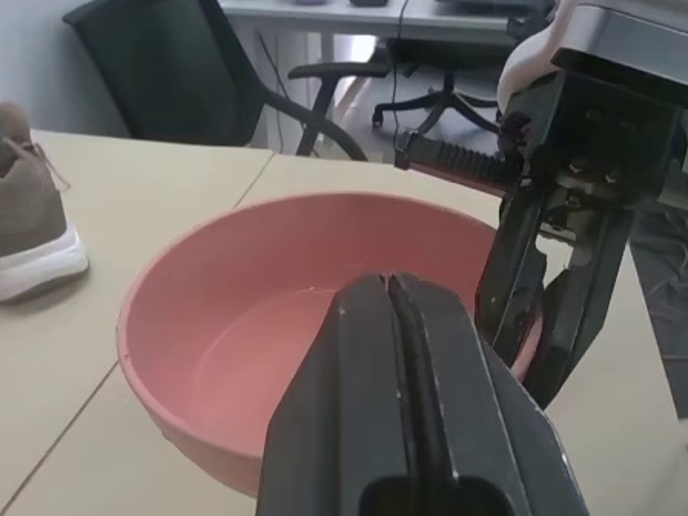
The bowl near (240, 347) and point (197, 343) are 1.7 cm apart.
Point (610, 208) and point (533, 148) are 2.7 cm apart.
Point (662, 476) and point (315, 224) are 25.3 cm apart.
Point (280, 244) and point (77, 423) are 21.6 cm apart.
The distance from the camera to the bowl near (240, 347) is 23.6 cm.
